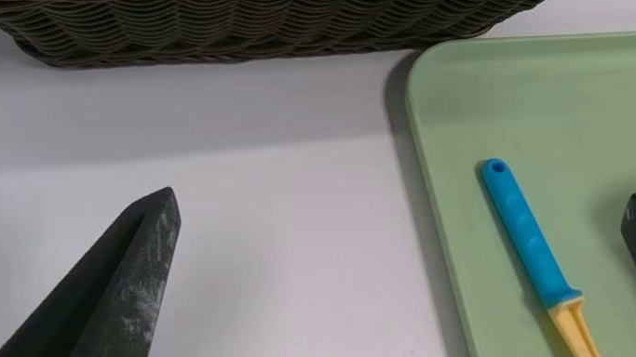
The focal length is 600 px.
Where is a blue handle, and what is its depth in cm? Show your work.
Pixel: (512, 206)
Opposite edges: (485, 163), (563, 301)
Size in pixels = sqrt((563 - 485)**2 + (301 - 163)**2) = 159 px
Real size ~ 7.4 cm
Distance = focal length * real size / size in pixels = 600 * 7.4 / 159 = 27.9 cm
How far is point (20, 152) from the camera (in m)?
0.262
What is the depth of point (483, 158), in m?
0.299
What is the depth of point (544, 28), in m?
0.343
